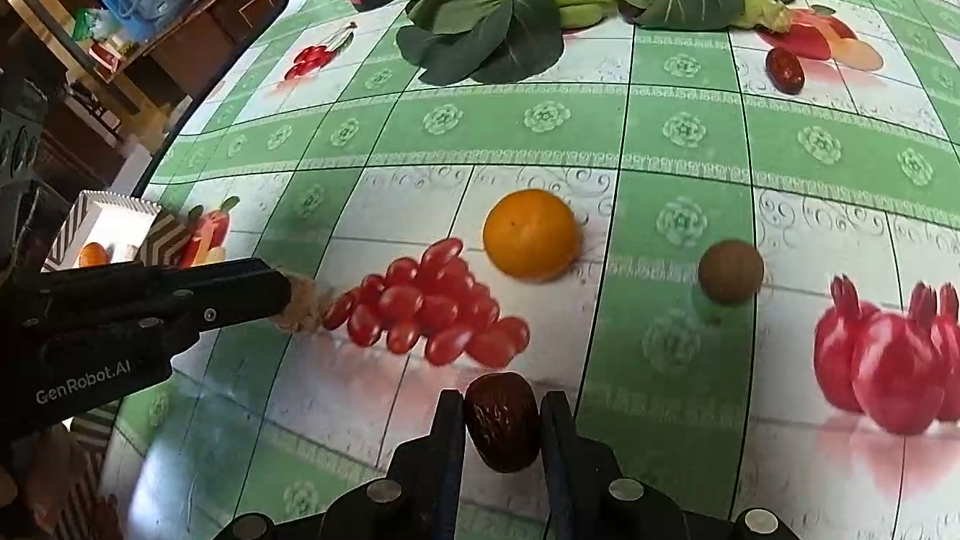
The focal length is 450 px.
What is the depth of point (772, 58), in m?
0.172
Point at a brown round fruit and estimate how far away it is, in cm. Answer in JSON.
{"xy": [729, 272], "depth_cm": 13.1}
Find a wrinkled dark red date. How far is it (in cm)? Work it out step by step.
Location: (501, 433)
Edges: (490, 373), (517, 472)
Apparent size = √((517 − 490)² + (472 − 373)²) = 103 px
Real size ≈ 2.8 cm
Depth = focal length × real size / apparent size = 450 × 2.8 / 103 = 12.2 cm
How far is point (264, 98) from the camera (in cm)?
32.6
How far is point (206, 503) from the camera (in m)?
0.171
